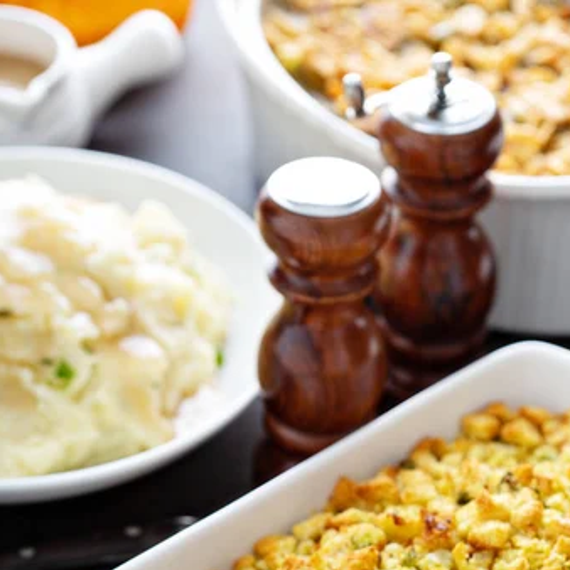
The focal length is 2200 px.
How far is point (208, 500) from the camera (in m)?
1.076
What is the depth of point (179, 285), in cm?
108.7
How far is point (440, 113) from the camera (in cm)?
101.9
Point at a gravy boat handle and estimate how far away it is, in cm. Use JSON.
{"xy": [130, 58], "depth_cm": 126.1}
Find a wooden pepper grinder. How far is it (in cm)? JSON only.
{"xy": [435, 221], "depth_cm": 105.8}
